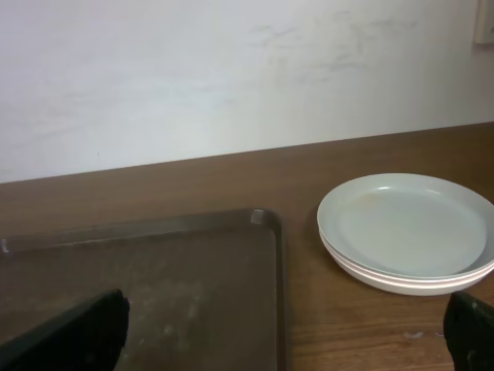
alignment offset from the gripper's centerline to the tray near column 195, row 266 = 10 cm left, 16 cm down.
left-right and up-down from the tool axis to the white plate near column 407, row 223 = 14 cm right, 13 cm down.
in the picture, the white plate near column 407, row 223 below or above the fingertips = Above.
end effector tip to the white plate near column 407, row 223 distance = 32 cm.
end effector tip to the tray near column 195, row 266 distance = 29 cm.
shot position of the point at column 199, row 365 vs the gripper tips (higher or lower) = Lower.
